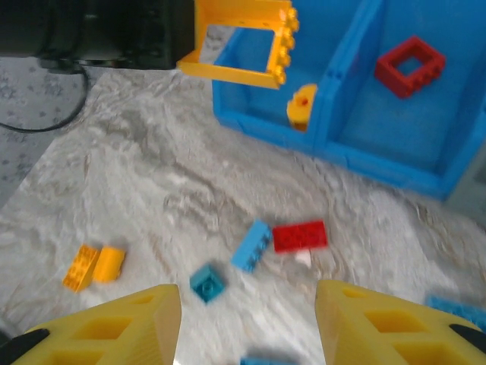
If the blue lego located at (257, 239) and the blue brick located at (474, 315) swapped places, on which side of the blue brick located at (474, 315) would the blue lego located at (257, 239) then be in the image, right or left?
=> right
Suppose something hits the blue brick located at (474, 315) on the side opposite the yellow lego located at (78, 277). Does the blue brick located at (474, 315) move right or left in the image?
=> left
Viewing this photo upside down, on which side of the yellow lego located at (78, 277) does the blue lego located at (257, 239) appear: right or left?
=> left
